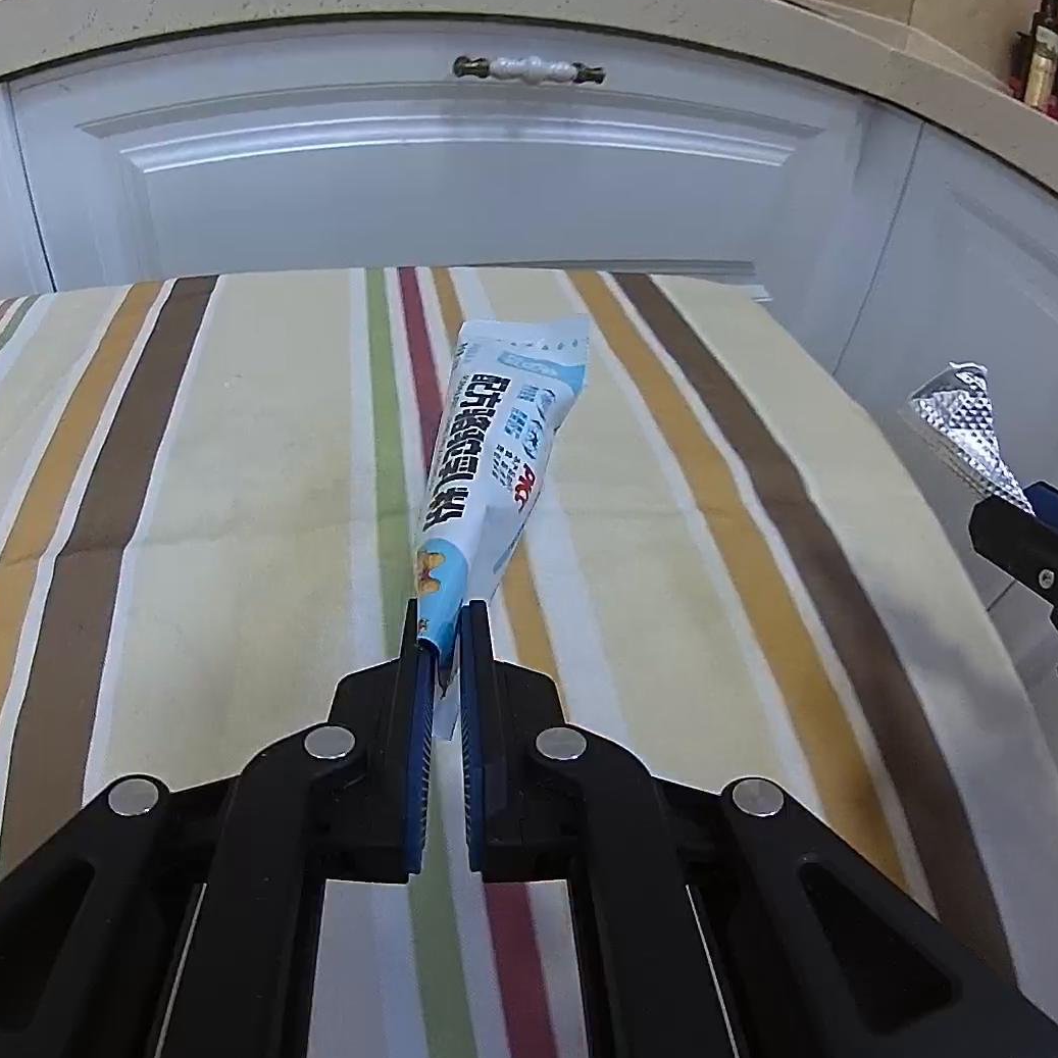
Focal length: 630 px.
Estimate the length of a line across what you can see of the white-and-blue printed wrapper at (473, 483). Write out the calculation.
Actual size ≈ 2.4 cm
Endpoints: (429, 474), (536, 497)
Size in pixels = sqrt((536 - 429)^2 + (497 - 474)^2) = 109 px
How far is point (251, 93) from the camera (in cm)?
37.7
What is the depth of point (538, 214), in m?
0.51
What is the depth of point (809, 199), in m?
0.55
